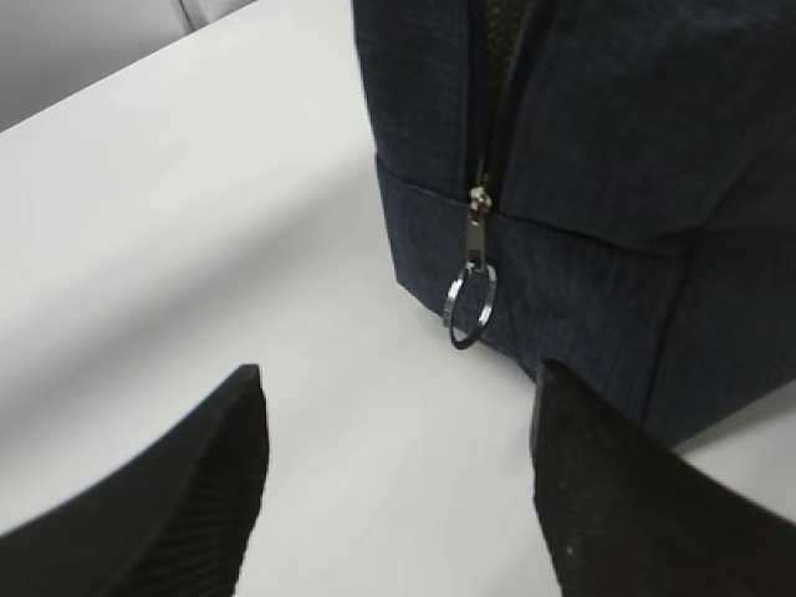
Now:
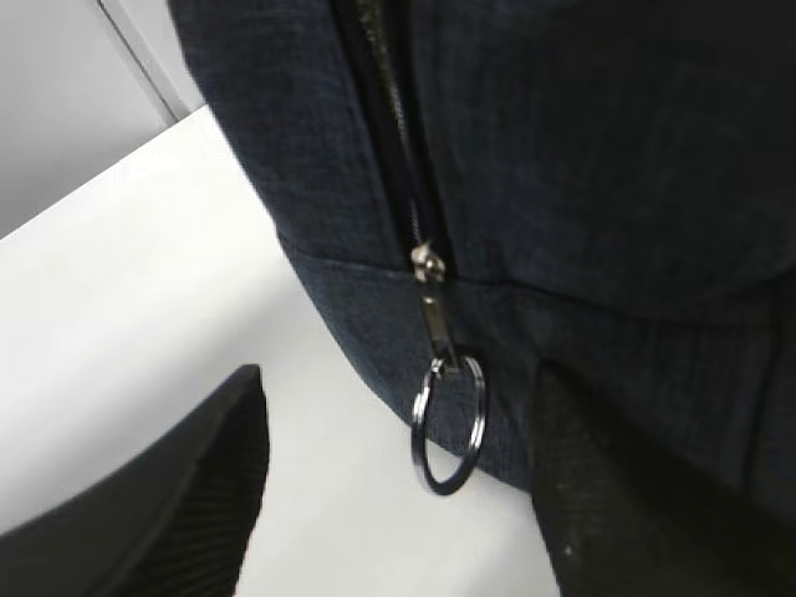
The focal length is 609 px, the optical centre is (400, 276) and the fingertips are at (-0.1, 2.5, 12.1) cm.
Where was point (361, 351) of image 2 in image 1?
[414, 250]
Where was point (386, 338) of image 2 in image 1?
[435, 244]
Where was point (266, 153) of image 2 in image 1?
[393, 107]
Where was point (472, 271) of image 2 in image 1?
[509, 209]
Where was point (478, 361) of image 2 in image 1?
[494, 269]
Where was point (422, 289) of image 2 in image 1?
[472, 215]
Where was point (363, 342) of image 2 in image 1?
[418, 244]
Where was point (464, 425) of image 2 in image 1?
[476, 313]
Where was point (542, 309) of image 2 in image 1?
[549, 239]
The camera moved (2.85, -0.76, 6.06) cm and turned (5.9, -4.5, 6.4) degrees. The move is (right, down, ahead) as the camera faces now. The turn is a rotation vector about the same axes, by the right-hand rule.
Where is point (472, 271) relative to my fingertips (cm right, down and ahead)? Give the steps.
Same point in image 1: (509, 209)
Lens distortion: small
Without the rotation = (509, 209) rotated by (-5.9, 4.5, -6.4) degrees = (553, 257)
Disparity in x = 553 - 472 = 81 px
Pixels from centre = 553 - 400 = 153 px
Depth = (focal length · move right - pixels from centre · move ahead) / disparity = (609 · 2.85 - 153 · 6.06) / 81 = (1735.65 - 927.18) / 81 = 808.47 / 81 = 10.0 cm
Right of the camera = (x - centre x) · depth / focal length = (472 - 400) · 10.0 / 609 = 1.2 cm
Down from the camera = (y - centre y) · depth / focal length = (271 - 276) · 10.0 / 609 = -0.1 cm
Offset = (right, down, depth) - fingertips = (1.2, -0.1, 10.0) - (-0.1, 2.5, 12.1) = (1.3, -2.6, -2.1) cm
Between the fingers? no
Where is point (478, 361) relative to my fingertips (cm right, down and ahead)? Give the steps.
Same point in image 1: (494, 269)
Lens distortion: small
Without the rotation = (494, 269) rotated by (-5.9, 4.5, -6.4) degrees = (546, 319)
Disparity in x = 546 - 478 = 68 px
Pixels from centre = 546 - 400 = 146 px
Depth = (focal length · move right - pixels from centre · move ahead) / disparity = (609 · 2.85 - 146 · 6.06) / 68 = (1735.65 - 884.76) / 68 = 850.89 / 68 = 12.5 cm
Right of the camera = (x - centre x) · depth / focal length = (478 - 400) · 12.5 / 609 = 1.6 cm
Down from the camera = (y - centre y) · depth / focal length = (361 - 276) · 12.5 / 609 = 1.7 cm
Offset = (right, down, depth) - fingertips = (1.6, 1.7, 12.5) - (-0.1, 2.5, 12.1) = (1.7, -0.8, 0.4) cm
Between the fingers? maybe
